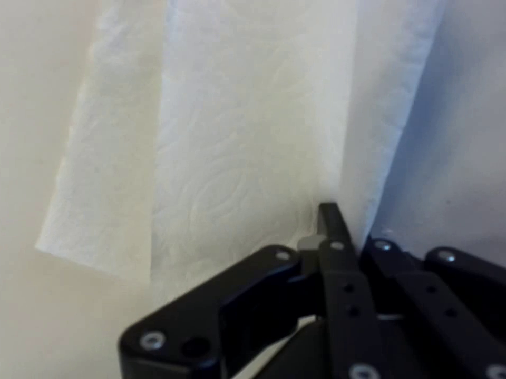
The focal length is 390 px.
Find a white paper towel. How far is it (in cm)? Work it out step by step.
Pixel: (244, 156)
Edges: (83, 88), (386, 171)
Span in pixels = √((386 − 83)² + (171 − 88)²) = 314 px
True span ≈ 13.3 cm
Depth = focal length × true span / span in pixels = 390 × 13.3 / 314 = 16.5 cm
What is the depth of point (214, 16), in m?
0.16
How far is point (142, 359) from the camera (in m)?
0.08
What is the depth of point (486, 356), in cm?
7.2
